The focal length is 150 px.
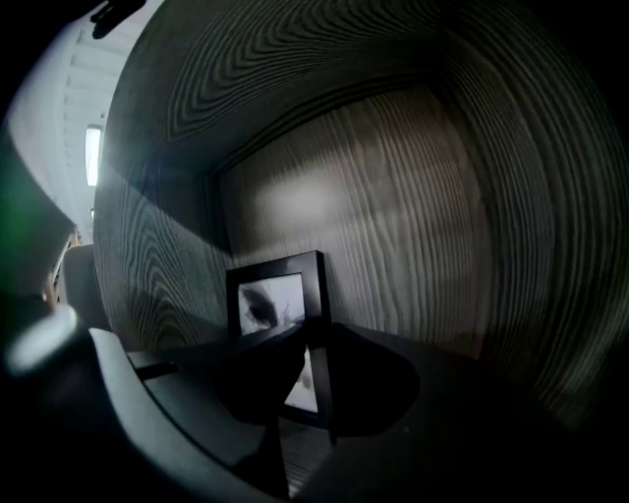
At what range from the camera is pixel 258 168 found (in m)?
0.130

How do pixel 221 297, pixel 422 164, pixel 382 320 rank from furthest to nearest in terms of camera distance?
pixel 221 297, pixel 382 320, pixel 422 164

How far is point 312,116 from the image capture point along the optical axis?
102 millimetres

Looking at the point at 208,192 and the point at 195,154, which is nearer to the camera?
the point at 195,154

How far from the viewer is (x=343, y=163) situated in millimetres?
102

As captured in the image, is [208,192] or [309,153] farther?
[208,192]

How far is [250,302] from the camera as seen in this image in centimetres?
13.6

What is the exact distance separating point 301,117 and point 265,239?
11.5 centimetres

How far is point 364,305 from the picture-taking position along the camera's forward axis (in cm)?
11.0

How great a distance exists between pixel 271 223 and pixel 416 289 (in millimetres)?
131

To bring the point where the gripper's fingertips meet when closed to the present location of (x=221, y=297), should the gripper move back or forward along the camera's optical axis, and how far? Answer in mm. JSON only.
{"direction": "forward", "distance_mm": 27}

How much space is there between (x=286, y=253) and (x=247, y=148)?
114 millimetres

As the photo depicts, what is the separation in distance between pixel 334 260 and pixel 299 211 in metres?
0.050

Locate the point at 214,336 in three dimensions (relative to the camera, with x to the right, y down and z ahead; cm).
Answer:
(-10.1, 8.2, 11.5)

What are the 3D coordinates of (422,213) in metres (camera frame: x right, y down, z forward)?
(0.070, -0.026, 0.087)

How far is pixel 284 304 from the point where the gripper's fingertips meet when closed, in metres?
0.030

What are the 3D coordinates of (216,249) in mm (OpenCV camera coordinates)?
(-109, -3, 140)

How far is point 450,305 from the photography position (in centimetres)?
8.5

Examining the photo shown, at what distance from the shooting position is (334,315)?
0.119m

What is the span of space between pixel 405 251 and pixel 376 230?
0.025 meters

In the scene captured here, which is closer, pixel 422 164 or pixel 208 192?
pixel 422 164

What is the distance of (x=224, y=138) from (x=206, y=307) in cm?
15.7

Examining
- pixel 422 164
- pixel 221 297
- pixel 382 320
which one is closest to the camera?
pixel 422 164

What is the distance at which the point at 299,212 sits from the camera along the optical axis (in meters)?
0.120

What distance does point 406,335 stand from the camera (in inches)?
3.92

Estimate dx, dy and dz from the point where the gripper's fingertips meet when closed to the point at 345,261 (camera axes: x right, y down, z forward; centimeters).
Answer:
(2.7, -4.5, 0.5)

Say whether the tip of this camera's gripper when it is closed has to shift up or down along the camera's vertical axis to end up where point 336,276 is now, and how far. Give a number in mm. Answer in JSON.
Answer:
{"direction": "up", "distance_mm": 33}
